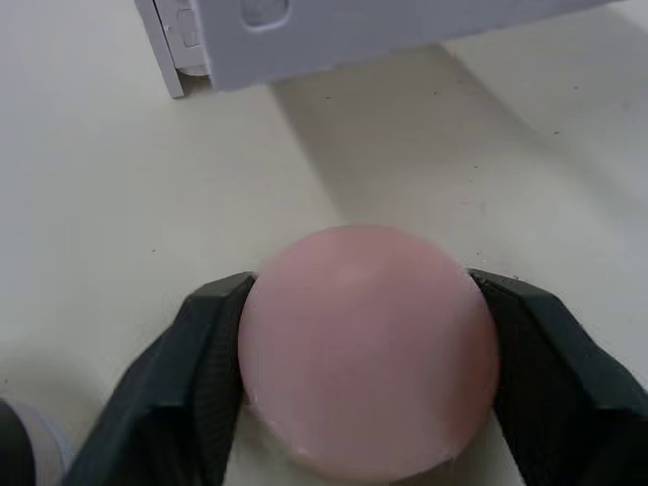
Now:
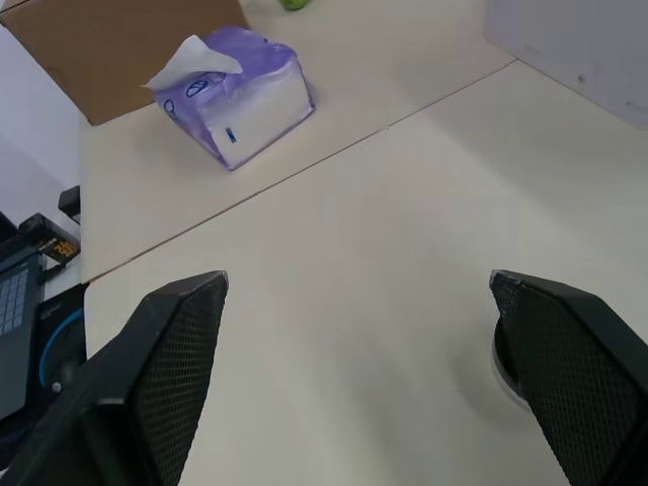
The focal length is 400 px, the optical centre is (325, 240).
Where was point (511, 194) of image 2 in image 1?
out of view
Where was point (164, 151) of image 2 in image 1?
out of view
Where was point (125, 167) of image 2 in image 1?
out of view
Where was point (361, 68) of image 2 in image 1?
out of view
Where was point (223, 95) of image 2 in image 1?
out of view
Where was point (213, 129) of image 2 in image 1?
out of view
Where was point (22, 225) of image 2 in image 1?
out of view
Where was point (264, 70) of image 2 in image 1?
out of view
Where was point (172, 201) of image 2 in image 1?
out of view
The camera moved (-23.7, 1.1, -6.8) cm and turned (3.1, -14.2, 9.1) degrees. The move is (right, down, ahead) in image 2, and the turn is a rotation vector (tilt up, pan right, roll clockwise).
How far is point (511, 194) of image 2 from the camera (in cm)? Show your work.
Same point in image 1: out of view, so can't triangulate
Estimated depth ≈ 25.6 cm
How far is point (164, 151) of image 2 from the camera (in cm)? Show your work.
Same point in image 1: out of view, so can't triangulate
Estimated depth ≈ 40.8 cm
